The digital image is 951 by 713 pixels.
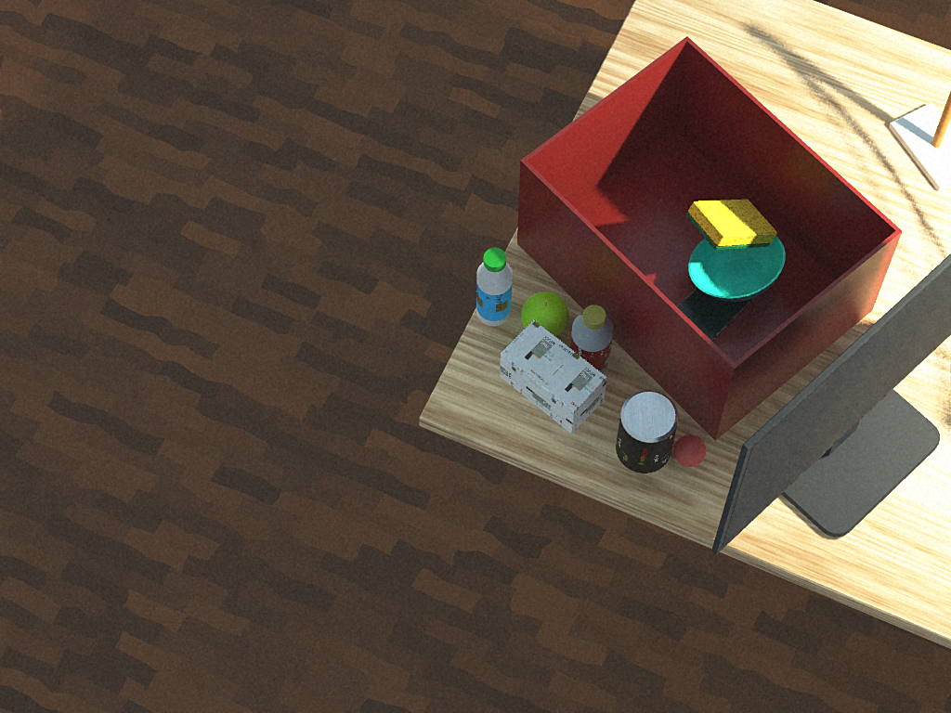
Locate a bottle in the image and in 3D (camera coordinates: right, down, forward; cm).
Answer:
(592, 337), at (15.4, -2.5, 267.9)

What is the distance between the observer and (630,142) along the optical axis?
286.8cm

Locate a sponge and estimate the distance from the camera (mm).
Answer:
(731, 224), 2741 mm

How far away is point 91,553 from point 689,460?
4.379 feet

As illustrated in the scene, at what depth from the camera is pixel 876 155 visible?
2.93 m

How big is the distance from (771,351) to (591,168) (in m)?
0.41

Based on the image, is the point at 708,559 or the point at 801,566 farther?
the point at 708,559

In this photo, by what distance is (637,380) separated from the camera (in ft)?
9.08

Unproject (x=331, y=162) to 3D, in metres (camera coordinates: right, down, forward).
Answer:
(-0.279, -0.376, 3.947)

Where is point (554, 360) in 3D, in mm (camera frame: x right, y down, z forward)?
(105, 6, 2700)

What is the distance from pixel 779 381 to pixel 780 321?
10.6cm

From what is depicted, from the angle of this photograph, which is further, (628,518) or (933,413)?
(628,518)

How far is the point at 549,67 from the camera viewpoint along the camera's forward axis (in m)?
4.04

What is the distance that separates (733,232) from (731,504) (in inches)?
18.42

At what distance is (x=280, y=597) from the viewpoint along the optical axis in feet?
11.66

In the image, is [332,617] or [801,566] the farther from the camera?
[332,617]

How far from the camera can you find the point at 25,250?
3860mm

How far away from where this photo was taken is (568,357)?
2702 mm

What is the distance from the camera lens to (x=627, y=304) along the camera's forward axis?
105.49 inches
